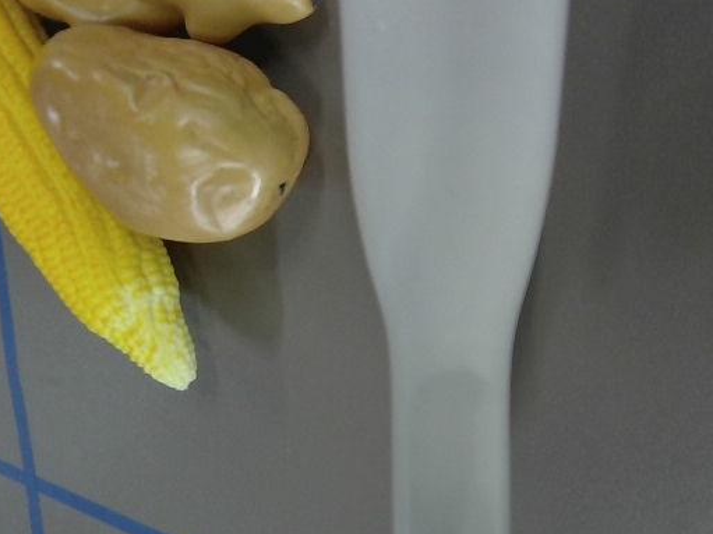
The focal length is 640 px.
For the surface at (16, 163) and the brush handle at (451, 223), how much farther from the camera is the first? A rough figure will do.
~91 mm.
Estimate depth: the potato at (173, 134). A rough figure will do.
~190 mm.
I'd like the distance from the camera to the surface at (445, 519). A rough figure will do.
~157 mm.
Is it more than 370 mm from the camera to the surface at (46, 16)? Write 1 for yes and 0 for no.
0
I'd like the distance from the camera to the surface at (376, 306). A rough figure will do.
~228 mm.
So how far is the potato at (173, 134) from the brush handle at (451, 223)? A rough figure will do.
~90 mm.
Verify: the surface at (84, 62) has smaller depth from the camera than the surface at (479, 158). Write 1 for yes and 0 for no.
0
